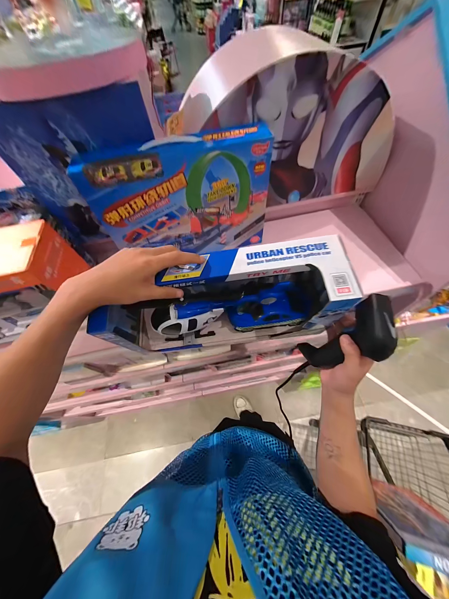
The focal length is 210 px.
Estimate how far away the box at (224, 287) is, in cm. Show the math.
Edge pixels: (88, 321), (359, 283)
Physical size ~ 51.0 cm
Size in pixels = sqrt((359 - 88)**2 + (321 - 283)**2) = 274 px
Depth = focal length * physical size / size in pixels = 210 * 51.0 / 274 = 39.1 cm
